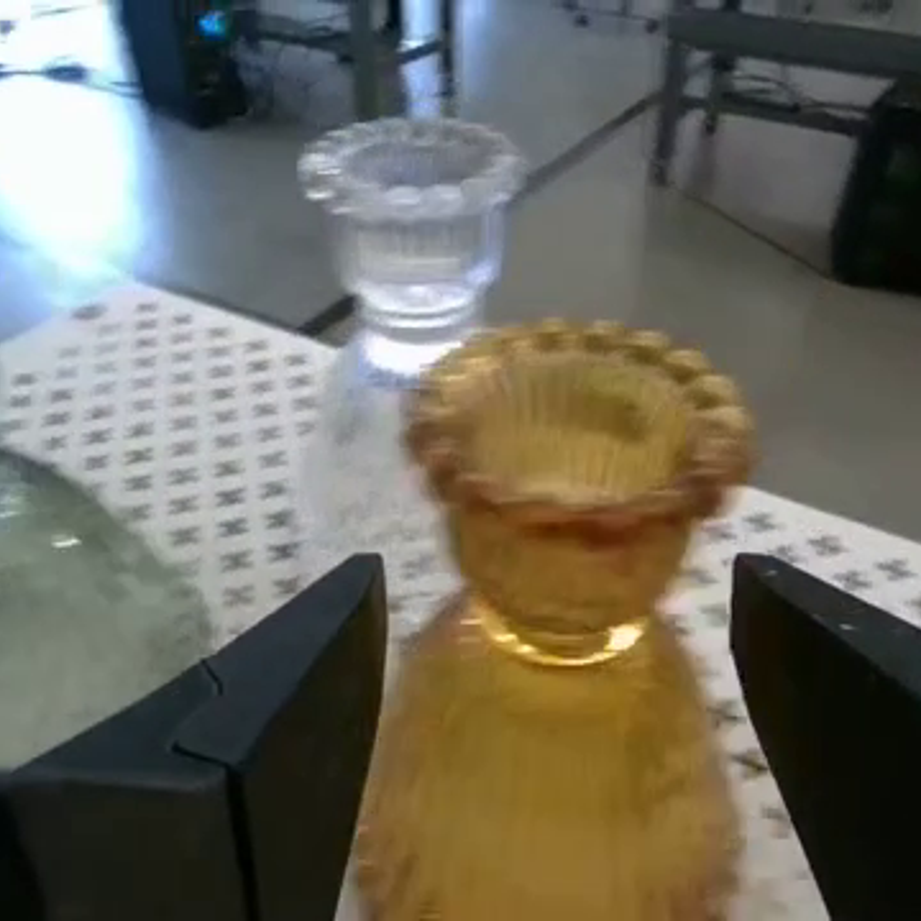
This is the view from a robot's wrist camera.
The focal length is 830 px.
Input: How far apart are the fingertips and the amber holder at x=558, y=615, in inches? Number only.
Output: 0.7
